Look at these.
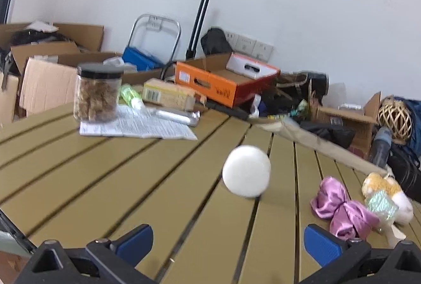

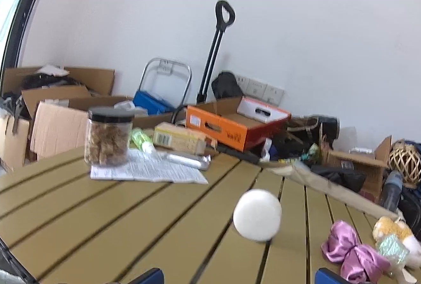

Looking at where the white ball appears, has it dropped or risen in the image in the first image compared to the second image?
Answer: risen
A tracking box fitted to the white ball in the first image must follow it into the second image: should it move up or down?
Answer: down
